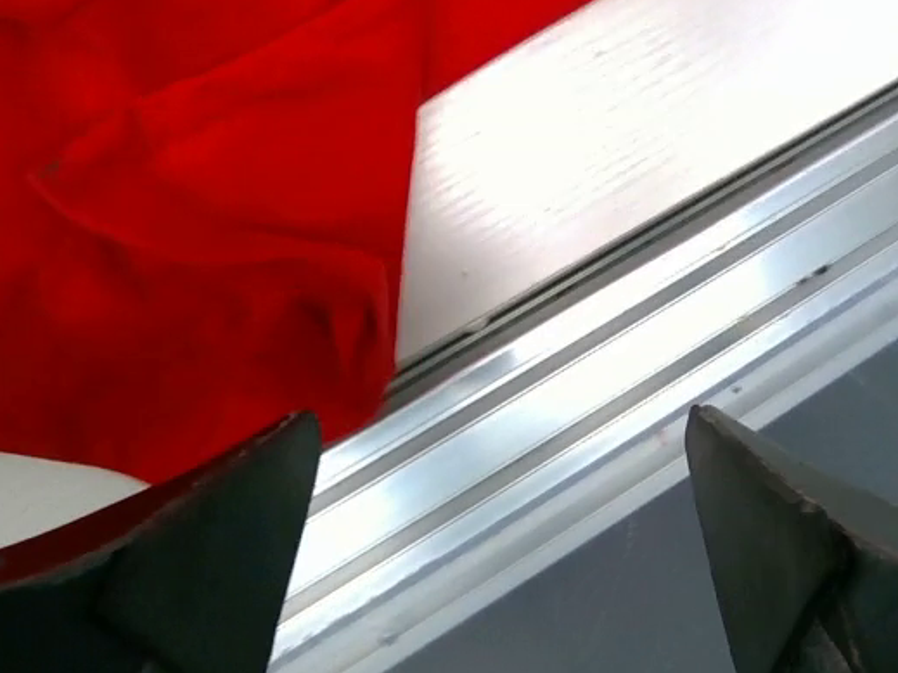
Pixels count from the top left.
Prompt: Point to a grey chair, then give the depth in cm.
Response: grey chair not found

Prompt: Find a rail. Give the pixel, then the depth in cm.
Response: (x=668, y=338), 24cm

